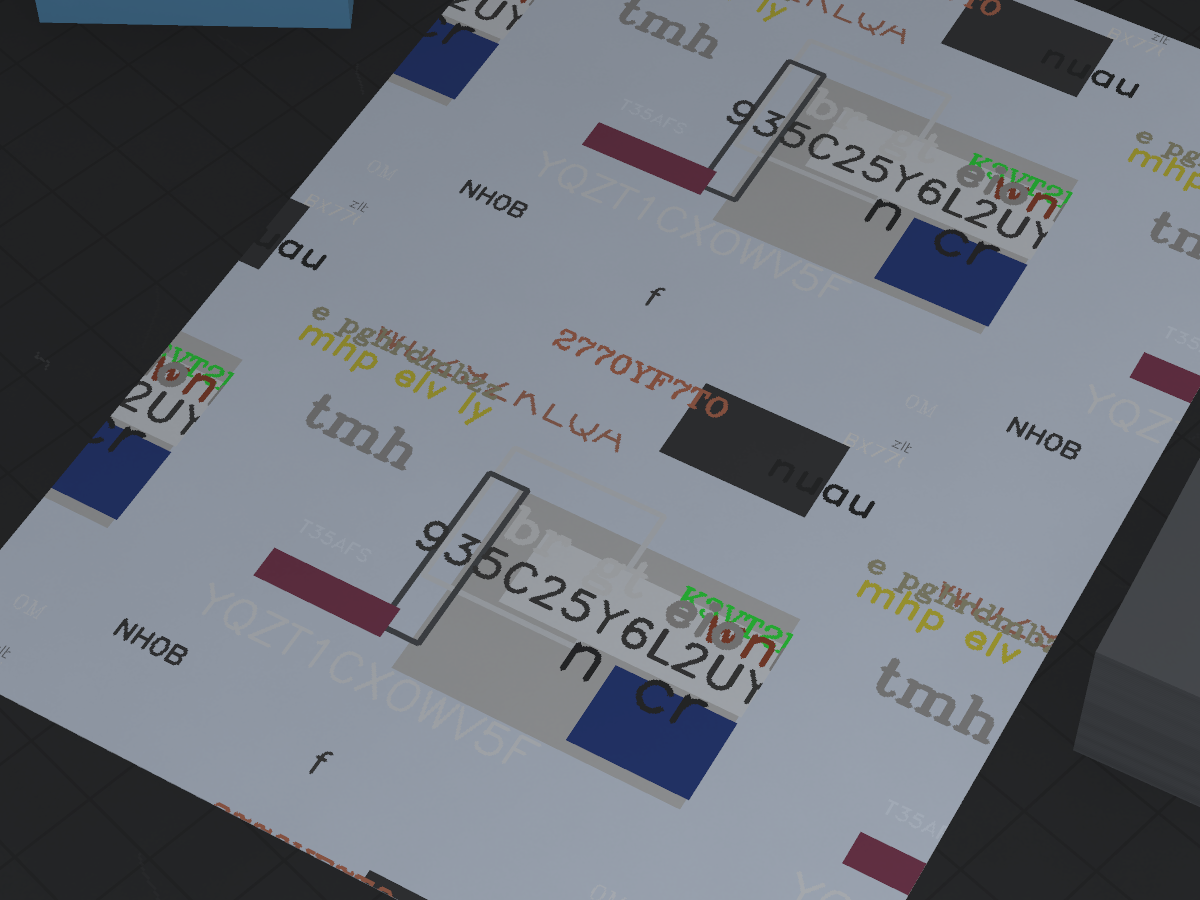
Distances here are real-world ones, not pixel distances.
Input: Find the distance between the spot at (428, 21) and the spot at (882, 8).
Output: Approximately 113 mm.
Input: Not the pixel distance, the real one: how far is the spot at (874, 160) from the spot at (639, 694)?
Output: Best guess: 160 mm.
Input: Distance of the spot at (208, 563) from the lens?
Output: Looks like 684 mm.
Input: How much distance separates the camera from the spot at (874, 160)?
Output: Close to 752 mm.
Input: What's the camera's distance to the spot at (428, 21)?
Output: Around 780 mm.
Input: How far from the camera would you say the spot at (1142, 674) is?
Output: Its depth is about 622 mm.
